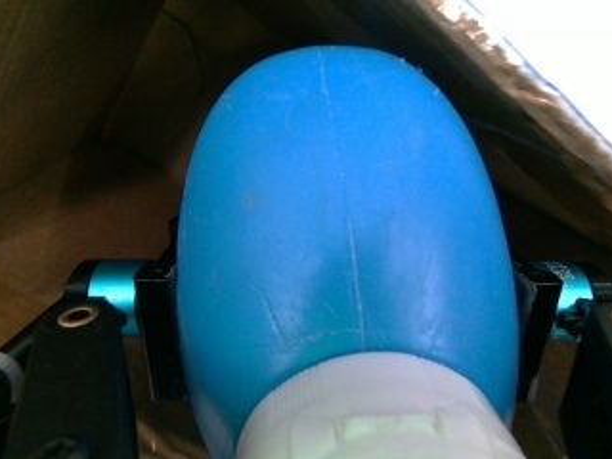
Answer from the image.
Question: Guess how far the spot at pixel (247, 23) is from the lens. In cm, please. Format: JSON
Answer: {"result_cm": 20.0}

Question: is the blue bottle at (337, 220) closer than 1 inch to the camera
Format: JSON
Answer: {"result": false}

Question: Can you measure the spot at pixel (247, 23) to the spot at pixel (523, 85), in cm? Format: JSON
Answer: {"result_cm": 16.9}

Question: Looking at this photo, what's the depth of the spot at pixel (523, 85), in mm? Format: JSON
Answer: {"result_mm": 63}

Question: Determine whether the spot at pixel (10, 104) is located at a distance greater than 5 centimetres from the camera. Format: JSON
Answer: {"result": true}

